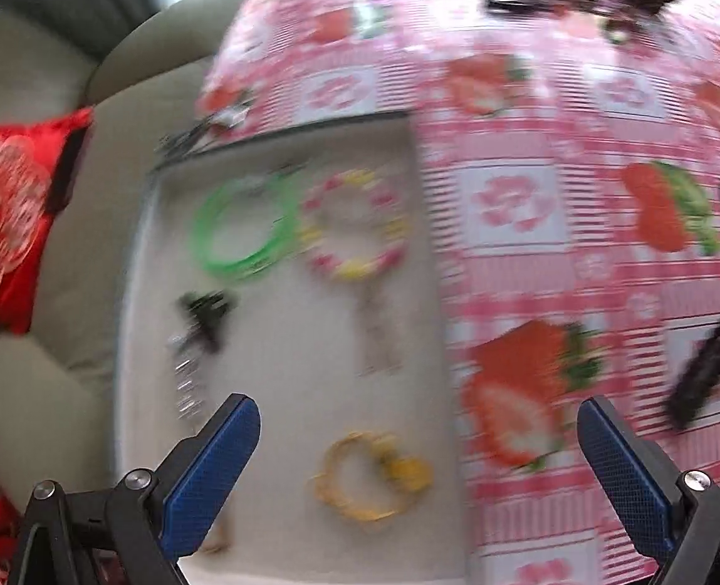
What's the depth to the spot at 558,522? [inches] 6.6
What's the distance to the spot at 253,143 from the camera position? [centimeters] 25.5
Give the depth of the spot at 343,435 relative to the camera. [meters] 0.205
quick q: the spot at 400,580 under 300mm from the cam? Yes.
